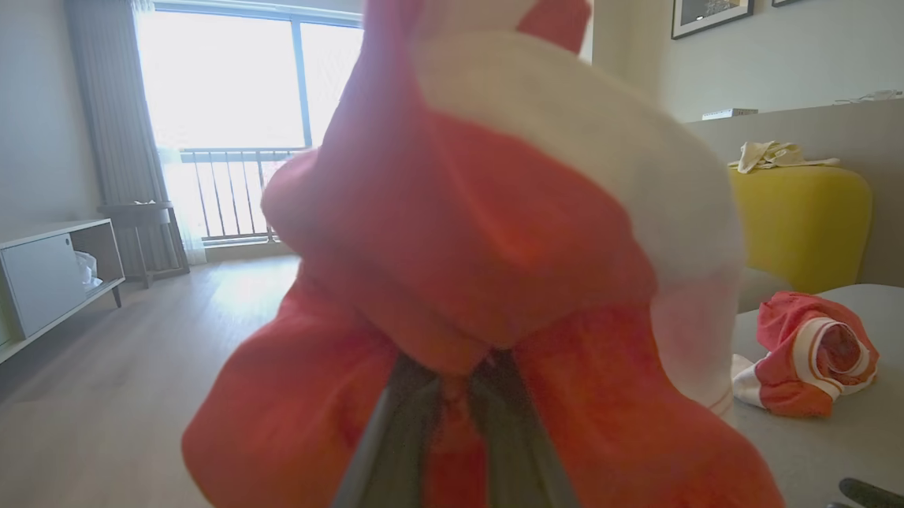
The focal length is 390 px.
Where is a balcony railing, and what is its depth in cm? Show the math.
Pixel: (232, 170)
Edge pixels: (243, 148), (243, 242)
Apparent span = 242 - 148 = 94 px
Actual span ~ 81.3 cm
Distance from the camera = focal length * actual span / apparent span = 390 * 81.3 / 94 = 337.3 cm
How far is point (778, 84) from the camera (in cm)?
170.9
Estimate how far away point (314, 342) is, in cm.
9.7
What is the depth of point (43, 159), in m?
2.057
